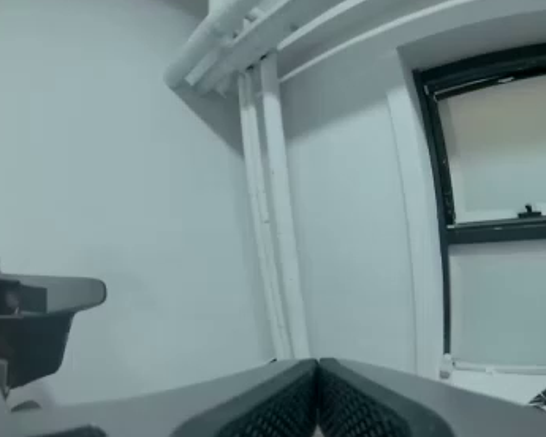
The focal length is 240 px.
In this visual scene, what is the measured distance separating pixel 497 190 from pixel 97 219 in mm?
1939

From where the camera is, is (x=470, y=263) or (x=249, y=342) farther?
(x=249, y=342)

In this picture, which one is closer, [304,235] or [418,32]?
[418,32]

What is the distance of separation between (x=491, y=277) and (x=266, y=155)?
1.35 metres

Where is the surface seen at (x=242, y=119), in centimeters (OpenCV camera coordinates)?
(-17.9, -56.2, 134.6)

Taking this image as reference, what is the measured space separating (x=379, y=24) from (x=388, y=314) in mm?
1447

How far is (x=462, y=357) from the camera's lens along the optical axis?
966 mm

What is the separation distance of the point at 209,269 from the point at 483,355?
1678mm

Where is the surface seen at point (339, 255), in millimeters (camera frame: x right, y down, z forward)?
(342, 191, 1194)

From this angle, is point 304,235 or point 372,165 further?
point 304,235

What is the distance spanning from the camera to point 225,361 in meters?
1.36

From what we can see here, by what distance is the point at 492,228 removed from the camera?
2.802ft

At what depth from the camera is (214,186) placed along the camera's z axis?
4.976ft

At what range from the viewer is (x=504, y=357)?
796 mm

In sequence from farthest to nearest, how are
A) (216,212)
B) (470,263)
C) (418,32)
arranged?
(216,212)
(470,263)
(418,32)

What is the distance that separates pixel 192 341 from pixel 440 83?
194.3cm

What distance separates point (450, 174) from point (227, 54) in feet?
4.47

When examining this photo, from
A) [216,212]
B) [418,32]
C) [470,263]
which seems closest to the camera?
[418,32]

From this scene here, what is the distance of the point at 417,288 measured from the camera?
2.974 feet

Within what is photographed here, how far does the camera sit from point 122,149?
3.810 feet

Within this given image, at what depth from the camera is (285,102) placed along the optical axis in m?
1.40

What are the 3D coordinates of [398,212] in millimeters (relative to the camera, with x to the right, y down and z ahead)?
(546, -33, 965)

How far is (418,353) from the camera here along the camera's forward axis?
2.936 ft
